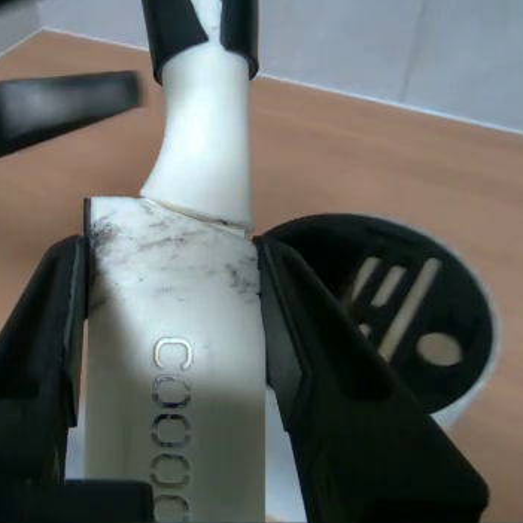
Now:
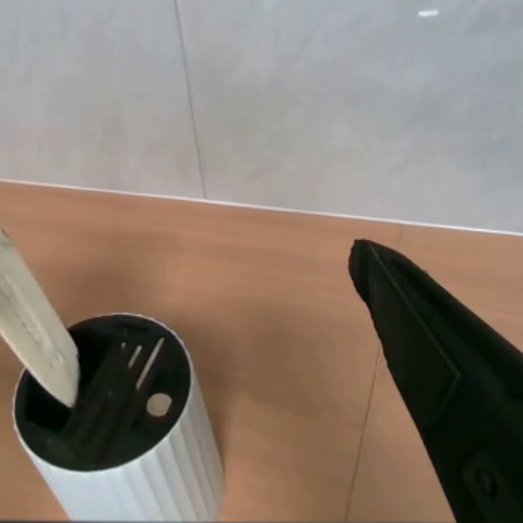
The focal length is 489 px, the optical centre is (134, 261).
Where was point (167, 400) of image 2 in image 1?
[453, 347]
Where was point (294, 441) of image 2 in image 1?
[513, 421]
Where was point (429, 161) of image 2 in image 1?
out of view
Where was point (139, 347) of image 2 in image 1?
[398, 269]
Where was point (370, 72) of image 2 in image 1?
out of view
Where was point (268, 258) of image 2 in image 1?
[485, 187]
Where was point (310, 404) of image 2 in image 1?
out of view
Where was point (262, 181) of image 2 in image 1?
[494, 87]
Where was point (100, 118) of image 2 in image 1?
out of view
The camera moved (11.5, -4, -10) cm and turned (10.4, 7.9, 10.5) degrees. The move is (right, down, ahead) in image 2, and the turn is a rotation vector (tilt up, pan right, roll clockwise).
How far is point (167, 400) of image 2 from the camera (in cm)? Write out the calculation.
In image 1: (453, 347)
Lens distortion: small
Corrected for the turn = (453, 347) rotated by (-10.4, -7.9, -10.5) degrees = (391, 379)
Parallax in x = 391 − 167 = 224 px
Pixels from centre = 391 − 134 = 257 px
Depth = (focal length × move right − pixels from centre × move ahead) ÷ parallax = (489 × 11.5 − 257 × (-10)) ÷ 224 = (5623.5 − (-2570)) ÷ 224 = 8193.5 ÷ 224 = 36.6 cm
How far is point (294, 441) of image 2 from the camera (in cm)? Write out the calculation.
In image 1: (513, 421)
Lens distortion: too large to triangulate
Estimated depth ≈ 51.6 cm
